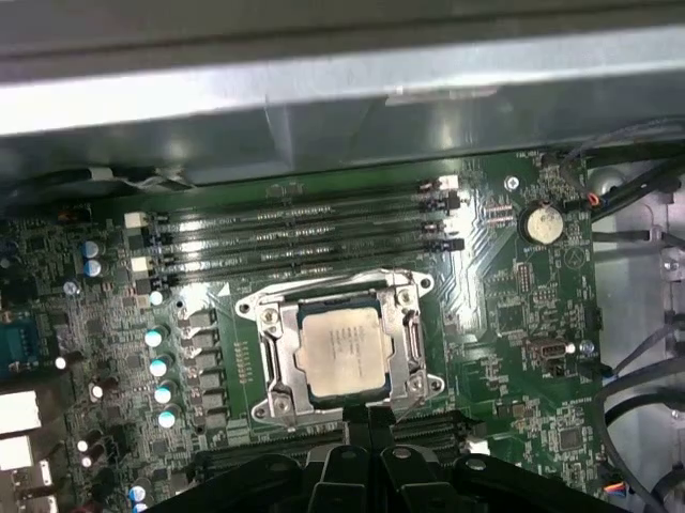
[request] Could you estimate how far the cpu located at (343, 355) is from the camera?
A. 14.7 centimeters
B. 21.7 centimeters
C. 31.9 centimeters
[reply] B. 21.7 centimeters
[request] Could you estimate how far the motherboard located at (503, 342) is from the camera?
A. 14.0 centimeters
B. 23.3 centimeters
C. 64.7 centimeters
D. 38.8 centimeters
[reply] B. 23.3 centimeters
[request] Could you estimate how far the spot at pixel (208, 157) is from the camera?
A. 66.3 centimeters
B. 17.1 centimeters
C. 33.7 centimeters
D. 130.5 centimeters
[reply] B. 17.1 centimeters
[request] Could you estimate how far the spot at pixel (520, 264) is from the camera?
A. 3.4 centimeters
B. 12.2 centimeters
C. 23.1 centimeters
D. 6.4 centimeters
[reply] C. 23.1 centimeters
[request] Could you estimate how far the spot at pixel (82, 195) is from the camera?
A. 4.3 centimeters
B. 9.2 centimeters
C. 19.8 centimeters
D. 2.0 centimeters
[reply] C. 19.8 centimeters
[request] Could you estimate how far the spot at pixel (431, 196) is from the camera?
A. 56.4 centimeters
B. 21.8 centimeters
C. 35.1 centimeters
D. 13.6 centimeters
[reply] B. 21.8 centimeters
